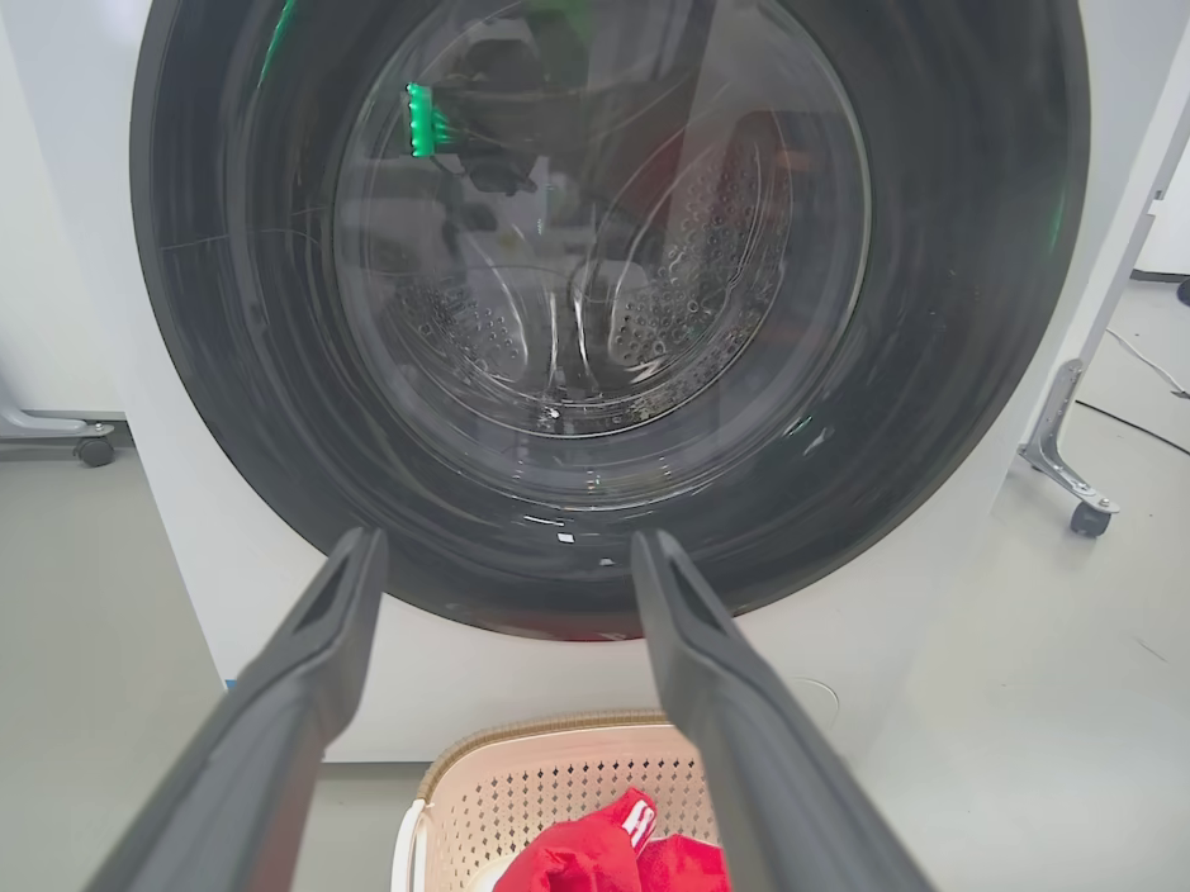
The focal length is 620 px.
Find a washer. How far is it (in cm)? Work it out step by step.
Location: (602, 276)
Opposite edges: (123, 380), (1046, 380)
Size in pixels = 1046 − 123 = 923 px
Real size ≈ 56.0 cm
Depth = focal length × real size / size in pixels = 620 × 56.0 / 923 = 37.6 cm
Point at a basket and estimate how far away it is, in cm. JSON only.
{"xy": [529, 774], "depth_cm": 46.1}
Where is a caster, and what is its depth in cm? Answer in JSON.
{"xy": [1093, 517], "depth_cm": 91.0}
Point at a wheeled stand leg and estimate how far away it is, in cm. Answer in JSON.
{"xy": [1042, 451], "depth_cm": 101.3}
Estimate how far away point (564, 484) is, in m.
0.427
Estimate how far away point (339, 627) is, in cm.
7.8
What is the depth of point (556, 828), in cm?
40.4
